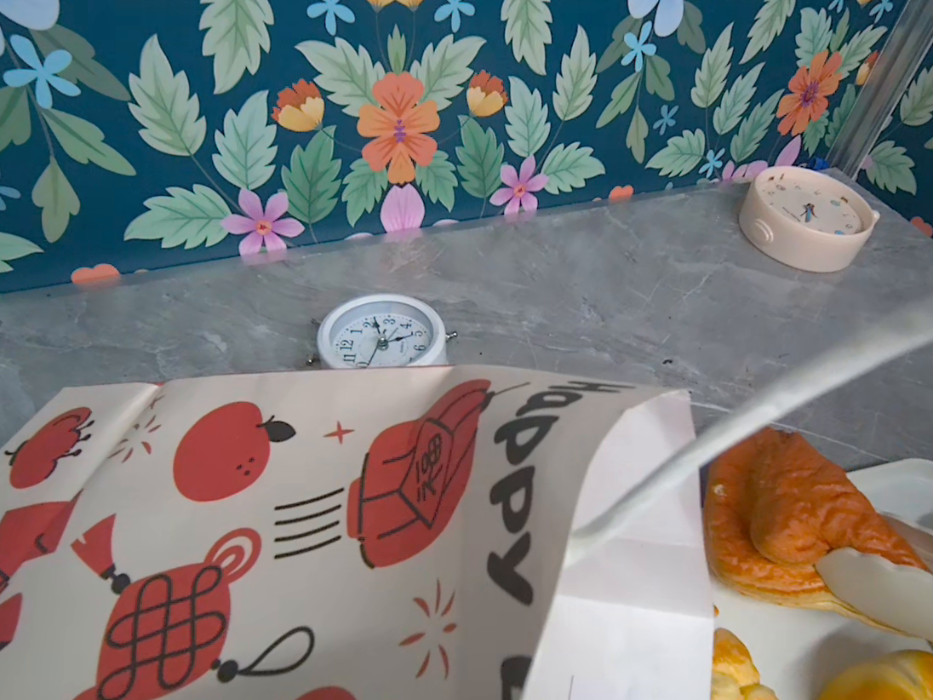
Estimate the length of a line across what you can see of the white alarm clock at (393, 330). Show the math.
Physical size ~ 7.9 cm
Edges: (317, 332), (444, 329)
Size in the image = sqrt((444 - 317)**2 + (332 - 329)**2) = 127 px
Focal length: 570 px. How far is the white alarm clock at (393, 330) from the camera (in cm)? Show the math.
Distance from the camera = focal length * physical size / size in the image = 570 * 7.9 / 127 = 35.5 cm
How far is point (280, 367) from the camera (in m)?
0.40
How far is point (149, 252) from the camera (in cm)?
45.9
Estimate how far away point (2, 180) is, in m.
0.39
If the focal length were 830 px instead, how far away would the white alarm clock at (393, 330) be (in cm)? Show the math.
Distance from the camera = focal length * physical size / size in the image = 830 * 7.9 / 127 = 51.6 cm
